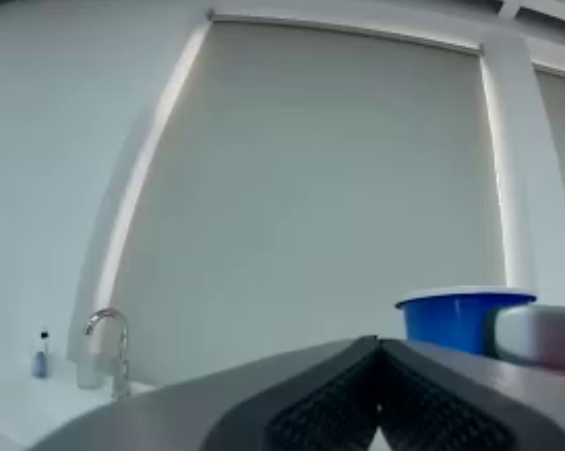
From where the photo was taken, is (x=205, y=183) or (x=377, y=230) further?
(x=205, y=183)

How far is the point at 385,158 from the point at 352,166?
0.148 m

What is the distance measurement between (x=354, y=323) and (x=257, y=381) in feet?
3.456

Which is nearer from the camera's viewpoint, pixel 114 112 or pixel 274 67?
pixel 114 112

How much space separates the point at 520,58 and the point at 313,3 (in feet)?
3.679

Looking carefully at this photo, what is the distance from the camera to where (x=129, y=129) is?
121.5 centimetres

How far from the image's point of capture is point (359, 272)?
1111mm

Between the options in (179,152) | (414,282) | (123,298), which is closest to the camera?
(414,282)

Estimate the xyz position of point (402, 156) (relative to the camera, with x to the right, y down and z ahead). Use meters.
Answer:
(0.494, -0.289, 1.214)

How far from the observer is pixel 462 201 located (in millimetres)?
1127

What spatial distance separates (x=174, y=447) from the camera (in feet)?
0.200

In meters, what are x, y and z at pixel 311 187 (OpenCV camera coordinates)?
(0.110, -0.150, 1.226)

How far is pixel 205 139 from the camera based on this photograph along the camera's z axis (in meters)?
1.348

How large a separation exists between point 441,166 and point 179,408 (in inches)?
52.59

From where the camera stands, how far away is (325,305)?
109.8 centimetres

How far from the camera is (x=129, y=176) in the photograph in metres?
1.271

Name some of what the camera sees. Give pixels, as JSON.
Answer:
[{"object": "cup", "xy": [462, 321]}]

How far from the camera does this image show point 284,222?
119.9 centimetres
